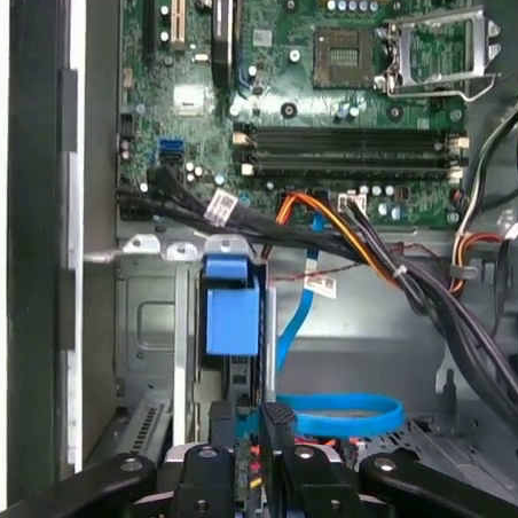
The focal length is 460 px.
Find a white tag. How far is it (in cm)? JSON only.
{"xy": [222, 203], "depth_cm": 25.3}
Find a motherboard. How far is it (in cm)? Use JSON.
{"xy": [252, 79], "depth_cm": 32.2}
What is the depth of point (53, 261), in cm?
16.9
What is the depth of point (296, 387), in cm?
34.7
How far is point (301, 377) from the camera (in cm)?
34.6
